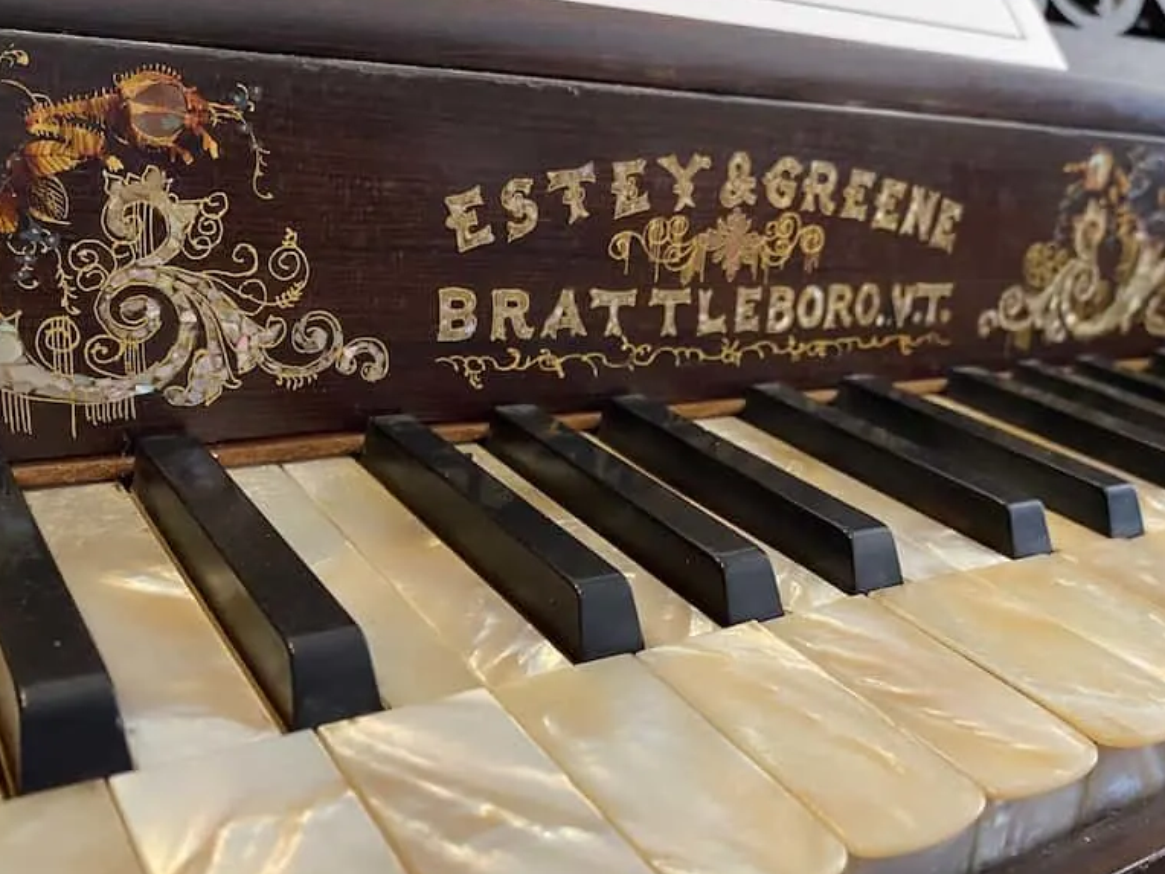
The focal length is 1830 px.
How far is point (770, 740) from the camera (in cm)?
24.4
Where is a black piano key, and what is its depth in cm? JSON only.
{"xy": [903, 472], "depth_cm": 33.1}
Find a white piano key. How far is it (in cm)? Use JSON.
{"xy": [691, 813], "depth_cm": 22.9}
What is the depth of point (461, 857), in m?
0.219
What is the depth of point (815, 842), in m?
0.229
